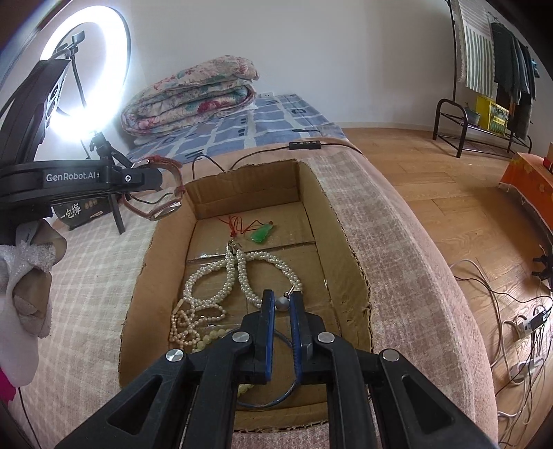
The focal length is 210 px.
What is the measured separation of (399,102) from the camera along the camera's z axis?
124.9cm

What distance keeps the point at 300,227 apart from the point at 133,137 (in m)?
1.280

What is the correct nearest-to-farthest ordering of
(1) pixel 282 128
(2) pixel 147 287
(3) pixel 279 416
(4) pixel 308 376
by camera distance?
(4) pixel 308 376, (3) pixel 279 416, (2) pixel 147 287, (1) pixel 282 128

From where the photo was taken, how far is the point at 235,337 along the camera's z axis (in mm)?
76

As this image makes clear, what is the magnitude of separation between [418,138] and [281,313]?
1.732 metres

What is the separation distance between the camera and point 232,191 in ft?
0.905

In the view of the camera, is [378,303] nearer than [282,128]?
Yes

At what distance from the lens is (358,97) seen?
4.133 feet

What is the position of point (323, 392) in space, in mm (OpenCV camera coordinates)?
(34, 115, 129)

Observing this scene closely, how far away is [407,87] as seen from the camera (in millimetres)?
1134

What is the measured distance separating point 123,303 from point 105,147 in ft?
0.971

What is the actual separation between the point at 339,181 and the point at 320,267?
16.8 centimetres

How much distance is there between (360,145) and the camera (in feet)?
3.905

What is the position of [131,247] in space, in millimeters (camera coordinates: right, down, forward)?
(-242, 12, 289)

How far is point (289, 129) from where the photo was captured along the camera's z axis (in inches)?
23.82

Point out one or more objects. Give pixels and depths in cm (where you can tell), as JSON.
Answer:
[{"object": "strap", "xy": [156, 193]}, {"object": "small grey bead pendant", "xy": [281, 304]}, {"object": "thin dark ring", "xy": [277, 397]}, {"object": "box", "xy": [349, 263], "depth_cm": 14.9}]

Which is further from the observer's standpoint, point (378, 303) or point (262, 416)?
point (378, 303)

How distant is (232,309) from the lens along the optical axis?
191 millimetres
